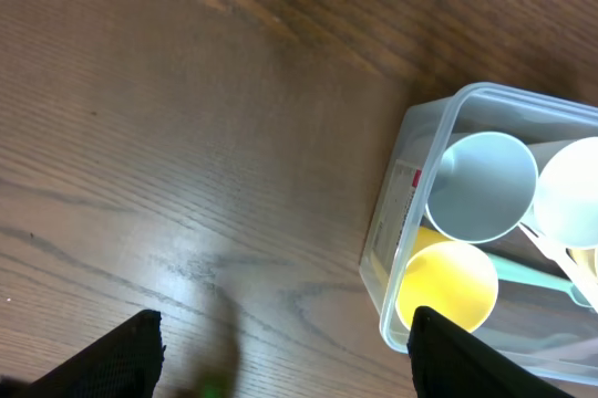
[request] If the gripper moves 90 mm in the direction it points, is it still short of the container at (x=547, y=332), or not? Answer yes or no.
[reply] yes
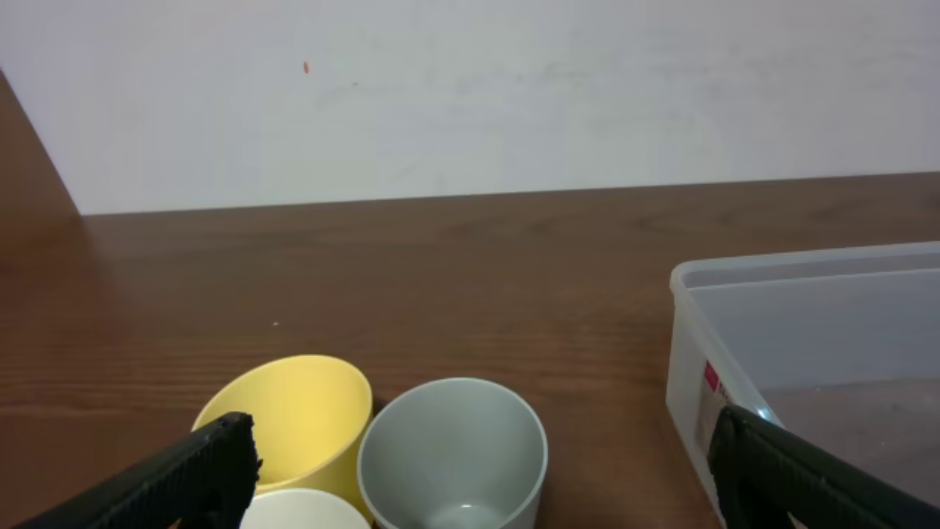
[request] If the gripper moves 300 mm in the direction it points, is it still short of the container at (x=808, y=325), or not? Answer yes or no.
[reply] no
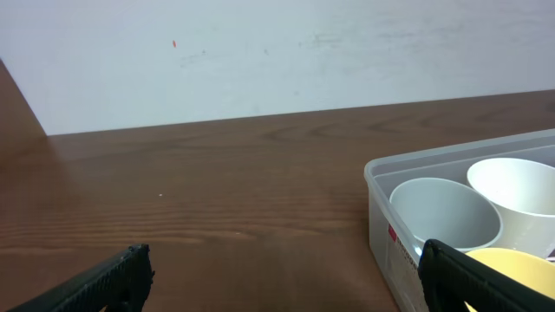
[request] If the gripper moves 100 mm in the direction it points, is it still short of the container at (x=444, y=163), or not? Answer yes or no.
[reply] yes
